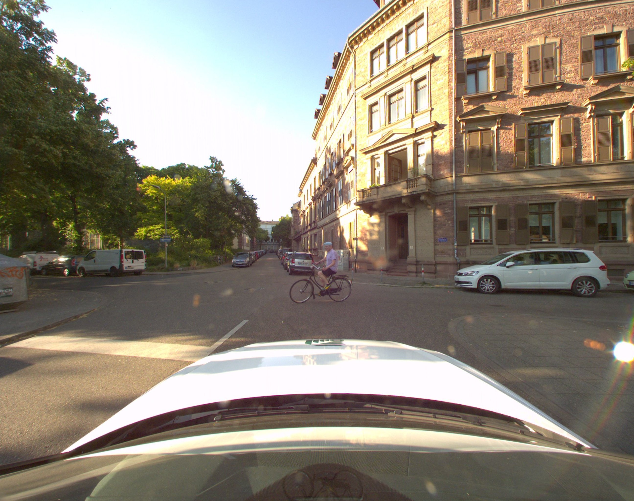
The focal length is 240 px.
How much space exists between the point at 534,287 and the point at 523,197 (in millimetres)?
5807

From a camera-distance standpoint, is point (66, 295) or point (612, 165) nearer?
point (66, 295)

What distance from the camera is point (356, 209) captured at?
1706cm

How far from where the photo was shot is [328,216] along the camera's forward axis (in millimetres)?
25620

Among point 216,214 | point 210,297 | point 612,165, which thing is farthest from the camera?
point 216,214

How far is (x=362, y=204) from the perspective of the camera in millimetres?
15476

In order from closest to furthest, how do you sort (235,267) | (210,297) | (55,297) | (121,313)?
(121,313) < (210,297) < (55,297) < (235,267)

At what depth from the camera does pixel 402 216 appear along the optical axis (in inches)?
636

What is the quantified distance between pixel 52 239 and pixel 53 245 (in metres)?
1.01

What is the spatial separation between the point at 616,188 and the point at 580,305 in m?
8.90

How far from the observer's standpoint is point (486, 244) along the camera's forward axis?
12.4 metres

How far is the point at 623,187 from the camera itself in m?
10.9

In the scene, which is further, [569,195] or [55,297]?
[569,195]

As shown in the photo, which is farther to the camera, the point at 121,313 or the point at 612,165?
the point at 612,165

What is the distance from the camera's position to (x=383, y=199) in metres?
14.2

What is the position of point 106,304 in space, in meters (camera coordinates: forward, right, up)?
(7.43, -6.73, -1.72)

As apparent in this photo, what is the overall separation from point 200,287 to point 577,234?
1763 cm

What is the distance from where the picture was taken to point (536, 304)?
6.63m

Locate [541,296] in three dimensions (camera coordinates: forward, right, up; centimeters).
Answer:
(804, 745, -157)

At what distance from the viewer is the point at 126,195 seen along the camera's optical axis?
851 inches

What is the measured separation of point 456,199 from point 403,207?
2868mm

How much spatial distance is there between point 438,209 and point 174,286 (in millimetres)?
13880

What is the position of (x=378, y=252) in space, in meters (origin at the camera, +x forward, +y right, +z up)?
(15.83, 3.80, -0.22)
